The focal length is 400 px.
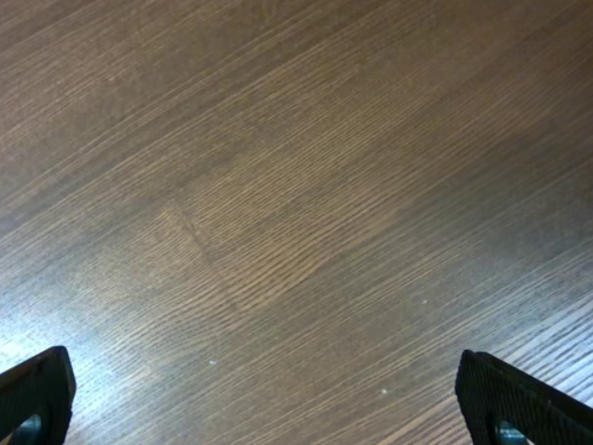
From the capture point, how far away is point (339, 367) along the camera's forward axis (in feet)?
0.909

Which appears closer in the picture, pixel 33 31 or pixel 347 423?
pixel 347 423

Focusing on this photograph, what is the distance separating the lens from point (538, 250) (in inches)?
11.14

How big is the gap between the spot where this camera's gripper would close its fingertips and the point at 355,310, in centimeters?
19.3

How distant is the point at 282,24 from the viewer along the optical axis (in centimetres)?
30.1

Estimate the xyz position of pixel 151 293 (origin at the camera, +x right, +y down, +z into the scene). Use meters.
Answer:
(-0.105, 0.051, 0.283)

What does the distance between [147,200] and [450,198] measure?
217 mm

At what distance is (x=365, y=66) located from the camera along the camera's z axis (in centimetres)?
29.7

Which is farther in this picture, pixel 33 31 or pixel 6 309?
pixel 33 31

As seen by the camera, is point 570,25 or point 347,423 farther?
point 570,25

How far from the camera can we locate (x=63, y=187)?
0.291 m

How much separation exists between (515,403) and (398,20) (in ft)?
0.958

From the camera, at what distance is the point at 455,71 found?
0.296 metres

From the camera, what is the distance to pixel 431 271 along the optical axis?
28.2 centimetres

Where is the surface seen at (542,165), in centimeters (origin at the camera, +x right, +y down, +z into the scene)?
(17.3, -4.0, 28.9)

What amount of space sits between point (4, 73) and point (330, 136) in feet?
0.853

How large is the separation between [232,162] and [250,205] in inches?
1.36

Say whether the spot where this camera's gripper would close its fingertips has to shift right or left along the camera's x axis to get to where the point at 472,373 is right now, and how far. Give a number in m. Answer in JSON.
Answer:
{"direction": "right", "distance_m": 0.044}

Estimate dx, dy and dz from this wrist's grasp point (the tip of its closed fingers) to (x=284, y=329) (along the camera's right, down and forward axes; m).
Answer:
(-0.003, 0.040, 0.185)

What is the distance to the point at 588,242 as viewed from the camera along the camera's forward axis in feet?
0.929

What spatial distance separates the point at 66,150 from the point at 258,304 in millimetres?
186

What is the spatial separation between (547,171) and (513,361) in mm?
134

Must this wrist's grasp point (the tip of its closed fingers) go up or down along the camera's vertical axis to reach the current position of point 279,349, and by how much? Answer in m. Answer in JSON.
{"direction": "down", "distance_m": 0.054}

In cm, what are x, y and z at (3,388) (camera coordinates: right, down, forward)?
(-5.2, 2.9, 6.8)

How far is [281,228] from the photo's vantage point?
0.287 metres
